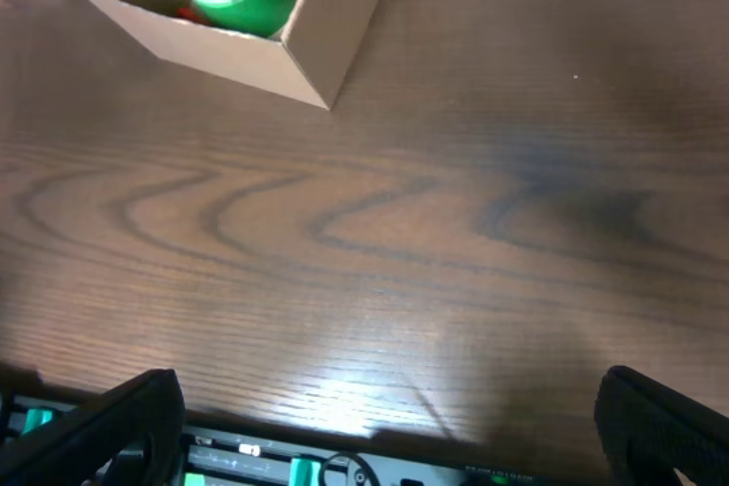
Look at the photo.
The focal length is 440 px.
Is the gripper pointing at the box at [296, 66] tightly enough, meaning within 5 cm?
1. Yes 2. No
Answer:
2. No
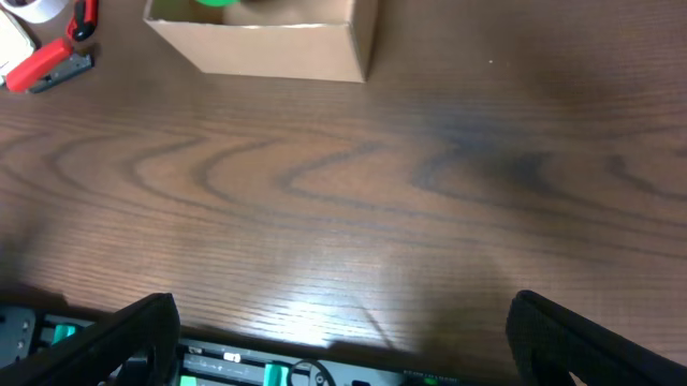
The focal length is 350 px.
Is the gripper pointing at the box at [261, 38] tightly enough, meaning within 5 cm?
1. Yes 2. No
Answer:
2. No
